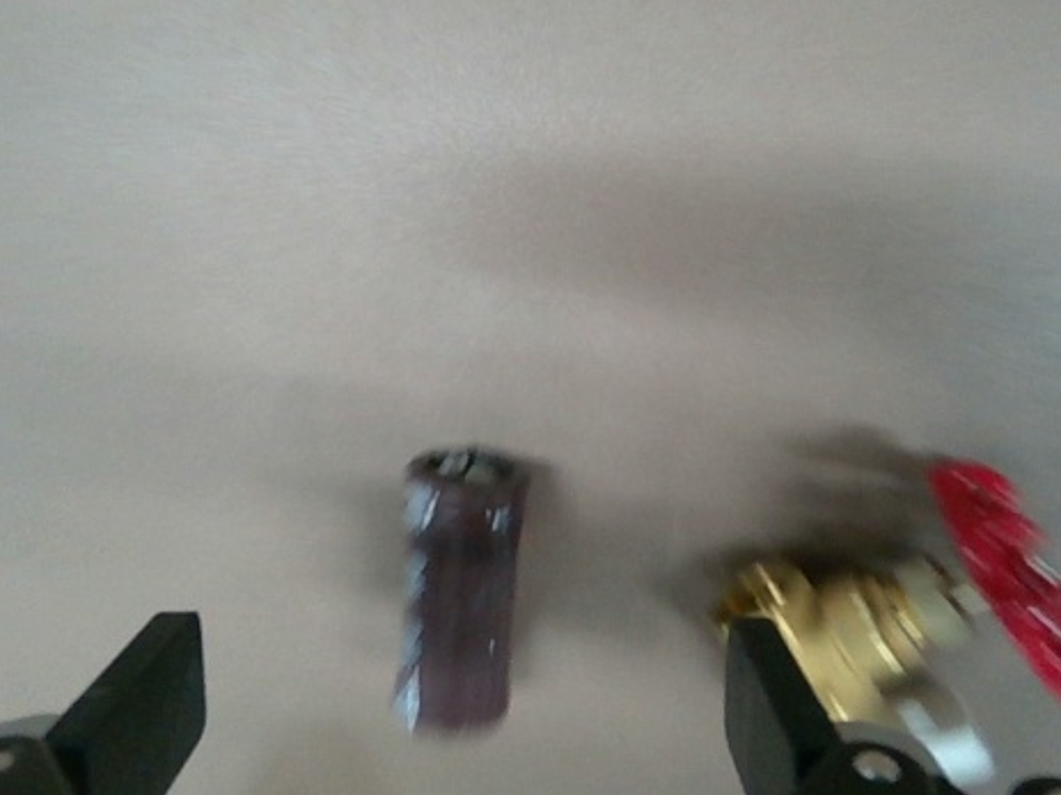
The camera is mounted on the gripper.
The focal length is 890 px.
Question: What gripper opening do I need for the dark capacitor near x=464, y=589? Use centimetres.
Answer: 2.6 centimetres.

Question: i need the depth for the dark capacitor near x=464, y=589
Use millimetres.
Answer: 203 millimetres.

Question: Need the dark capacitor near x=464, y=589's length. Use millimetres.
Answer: 67 millimetres.

